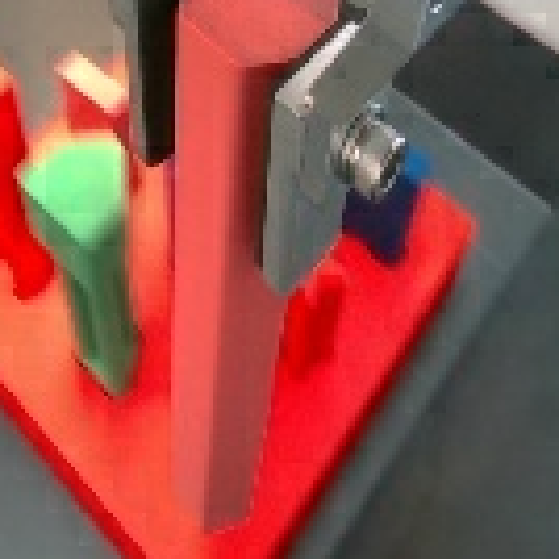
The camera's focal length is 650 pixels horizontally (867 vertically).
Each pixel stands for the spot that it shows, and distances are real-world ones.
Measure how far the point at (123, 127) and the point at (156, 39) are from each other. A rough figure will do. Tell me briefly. About 22 centimetres, straight-line.
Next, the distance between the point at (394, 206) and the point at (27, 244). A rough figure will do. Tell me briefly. Straight line: 19 centimetres.
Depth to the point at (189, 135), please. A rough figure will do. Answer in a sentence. It's about 14 centimetres away.
